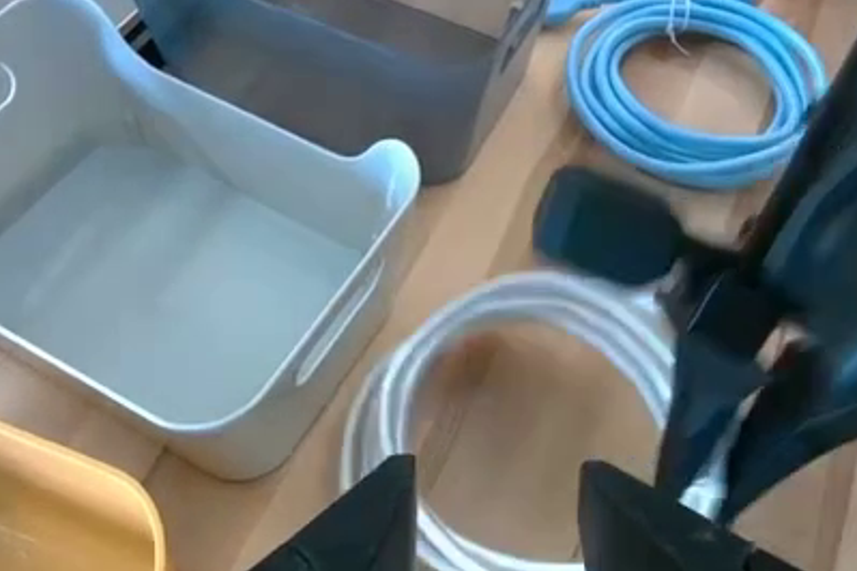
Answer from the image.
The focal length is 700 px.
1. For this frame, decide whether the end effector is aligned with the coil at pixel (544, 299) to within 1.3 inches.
No.
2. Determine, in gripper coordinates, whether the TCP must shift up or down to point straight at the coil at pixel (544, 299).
Down.
